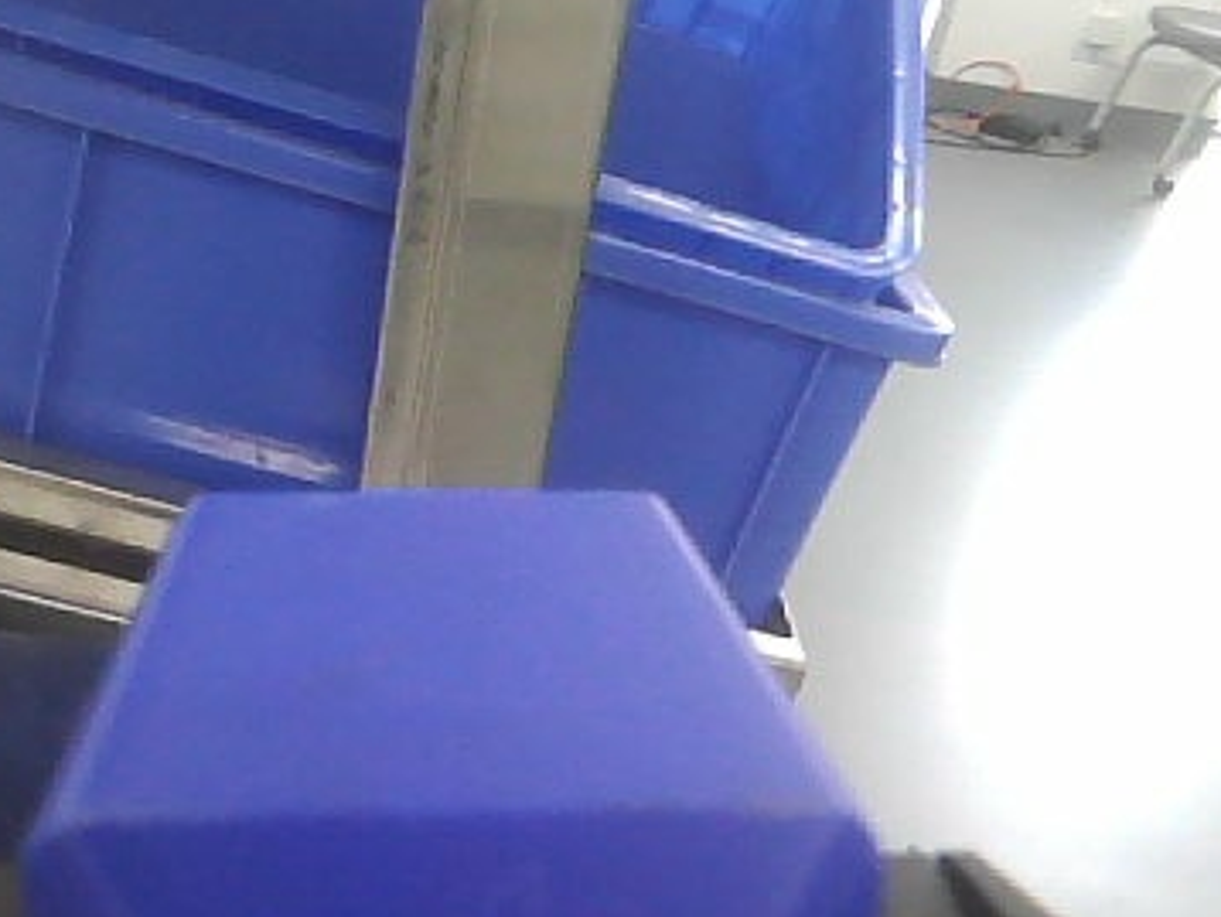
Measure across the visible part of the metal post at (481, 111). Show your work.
Actual size ≈ 6.1 cm
Edge pixels: (414, 103), (604, 128)
Size in the image = √((604 - 414)² + (128 - 103)²) = 192 px
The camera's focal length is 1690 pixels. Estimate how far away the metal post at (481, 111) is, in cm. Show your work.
Depth = focal length × actual size / size in the image = 1690 × 6.1 / 192 = 53.7 cm
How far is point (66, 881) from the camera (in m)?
0.07
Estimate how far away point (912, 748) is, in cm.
211.1
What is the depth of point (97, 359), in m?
0.66
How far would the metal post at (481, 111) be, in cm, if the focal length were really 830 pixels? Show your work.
Depth = focal length × actual size / size in the image = 830 × 6.1 / 192 = 26.4 cm
